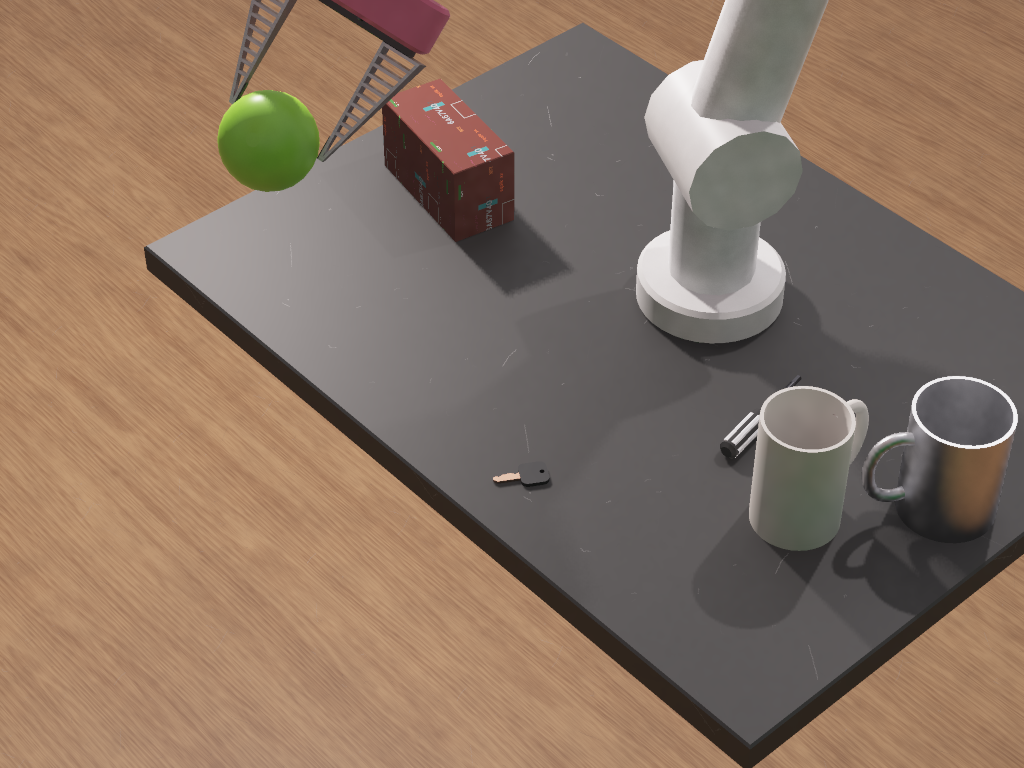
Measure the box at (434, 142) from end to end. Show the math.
Actual size ≈ 15.3 cm
Endpoints: (393, 98), (506, 221)
Apparent size = √((506 − 393)² + (221 − 98)²) = 167 px
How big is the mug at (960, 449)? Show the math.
Actual size ≈ 12.8 cm
Endpoints: (903, 522), (1005, 394)
Apparent size = √((1005 − 903)² + (522 − 394)²) = 164 px
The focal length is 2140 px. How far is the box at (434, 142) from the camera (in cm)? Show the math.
Distance = focal length × actual size / apparent size = 2140 × 15.3 / 167 = 196.1 cm
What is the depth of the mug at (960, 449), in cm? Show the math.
Distance = focal length × actual size / apparent size = 2140 × 12.8 / 164 = 167.0 cm
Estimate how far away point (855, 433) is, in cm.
167.5
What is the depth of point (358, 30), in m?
3.789
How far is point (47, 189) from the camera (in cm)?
345.4
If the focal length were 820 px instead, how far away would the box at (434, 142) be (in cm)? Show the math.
Distance = focal length × actual size / apparent size = 820 × 15.3 / 167 = 75.1 cm
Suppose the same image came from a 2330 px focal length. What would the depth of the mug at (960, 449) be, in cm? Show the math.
Distance = focal length × actual size / apparent size = 2330 × 12.8 / 164 = 181.9 cm
